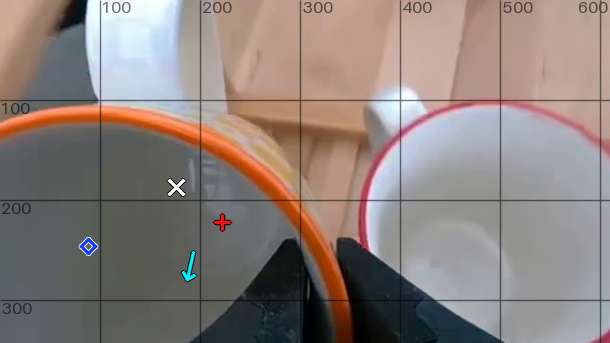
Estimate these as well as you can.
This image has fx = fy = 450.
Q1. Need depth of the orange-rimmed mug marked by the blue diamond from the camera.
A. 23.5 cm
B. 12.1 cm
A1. B. 12.1 cm

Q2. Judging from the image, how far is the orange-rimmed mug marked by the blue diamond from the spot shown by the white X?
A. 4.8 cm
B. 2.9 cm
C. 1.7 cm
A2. B. 2.9 cm

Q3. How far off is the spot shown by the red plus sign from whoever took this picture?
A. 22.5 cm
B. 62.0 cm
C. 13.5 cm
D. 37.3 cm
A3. C. 13.5 cm

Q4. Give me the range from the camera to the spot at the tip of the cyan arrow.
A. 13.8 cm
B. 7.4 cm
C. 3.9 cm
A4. A. 13.8 cm

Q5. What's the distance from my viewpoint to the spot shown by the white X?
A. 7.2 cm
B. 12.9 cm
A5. B. 12.9 cm

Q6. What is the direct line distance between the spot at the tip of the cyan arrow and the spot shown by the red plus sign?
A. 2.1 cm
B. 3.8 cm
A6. A. 2.1 cm

